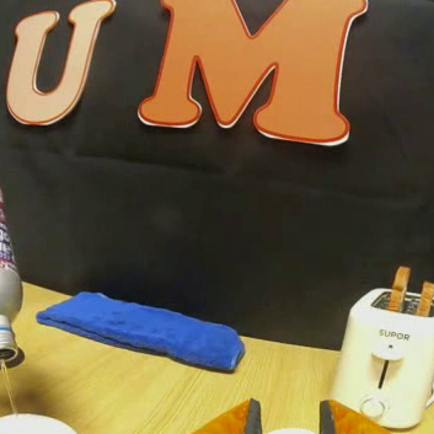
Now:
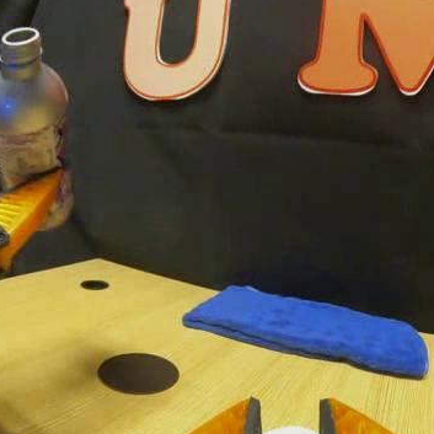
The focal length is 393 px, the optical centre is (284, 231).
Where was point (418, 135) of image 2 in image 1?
[234, 162]
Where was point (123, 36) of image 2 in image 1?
[10, 62]
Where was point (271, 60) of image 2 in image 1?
[121, 93]
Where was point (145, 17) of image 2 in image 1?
[29, 47]
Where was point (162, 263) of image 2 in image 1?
[28, 271]
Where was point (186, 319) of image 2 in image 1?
[38, 316]
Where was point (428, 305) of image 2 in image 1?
[245, 311]
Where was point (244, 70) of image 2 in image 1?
[99, 101]
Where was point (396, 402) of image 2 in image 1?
[200, 391]
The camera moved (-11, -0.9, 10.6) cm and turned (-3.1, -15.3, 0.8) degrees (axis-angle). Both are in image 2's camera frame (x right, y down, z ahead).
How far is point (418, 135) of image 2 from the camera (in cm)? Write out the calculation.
Same point in image 1: (234, 162)
Lens distortion: too large to triangulate
Estimated depth ≈ 52.3 cm
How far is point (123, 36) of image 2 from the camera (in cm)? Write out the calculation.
Same point in image 1: (10, 62)
Lens distortion: too large to triangulate
Estimated depth ≈ 69.5 cm
